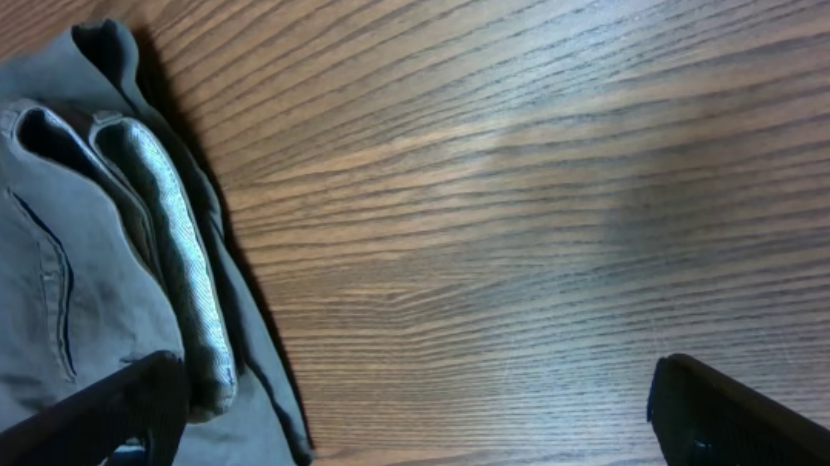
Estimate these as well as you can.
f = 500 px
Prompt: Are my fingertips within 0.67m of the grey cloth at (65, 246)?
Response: yes

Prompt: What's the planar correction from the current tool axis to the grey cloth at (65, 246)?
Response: 0.205m to the left, 0.074m down

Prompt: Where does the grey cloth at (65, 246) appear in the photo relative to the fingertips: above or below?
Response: above

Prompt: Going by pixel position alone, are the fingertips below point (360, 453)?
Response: no

